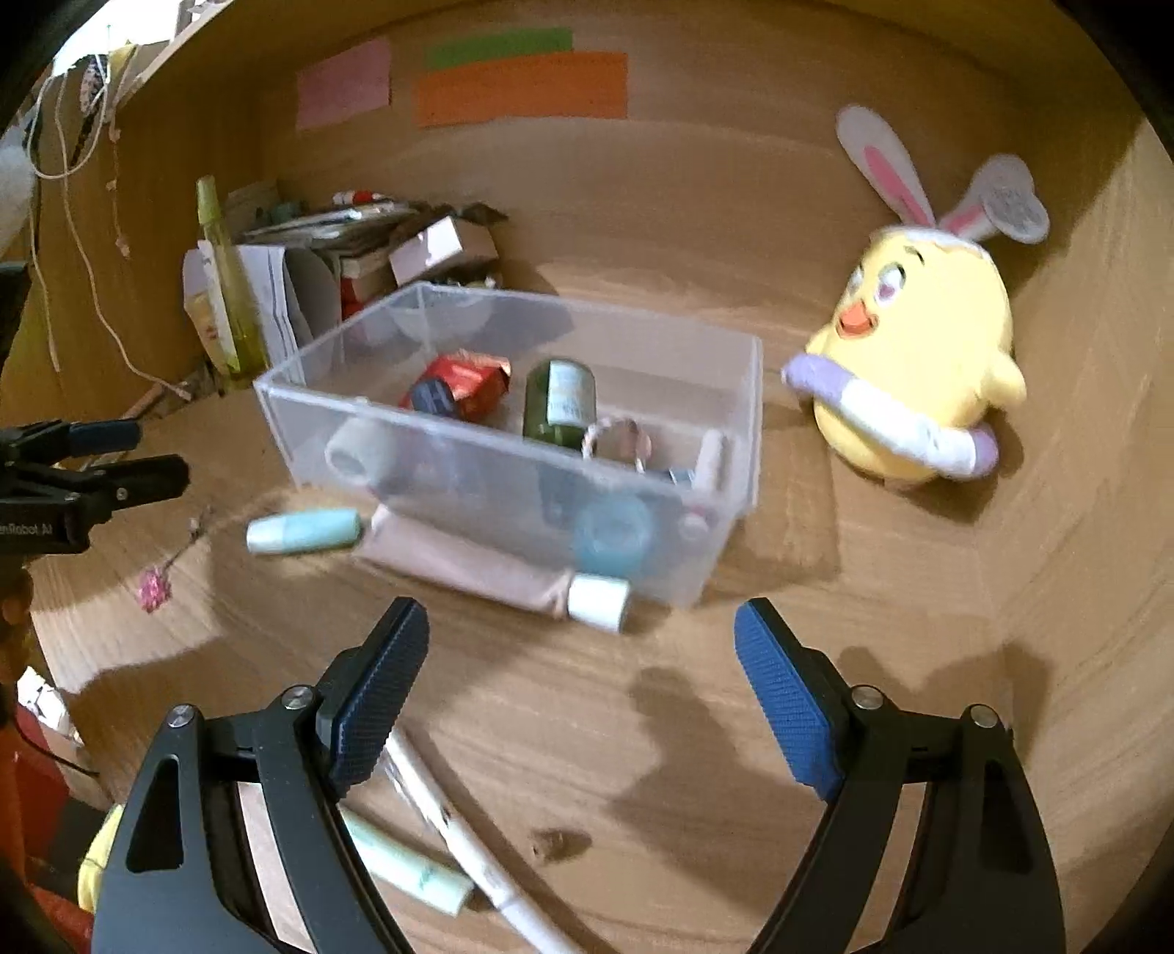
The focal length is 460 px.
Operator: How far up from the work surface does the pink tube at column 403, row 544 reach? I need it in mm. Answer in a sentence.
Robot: As it sits, the pink tube at column 403, row 544 is 21 mm tall.
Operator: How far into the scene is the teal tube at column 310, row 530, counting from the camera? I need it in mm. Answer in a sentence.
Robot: The teal tube at column 310, row 530 has a depth from the camera of 213 mm.
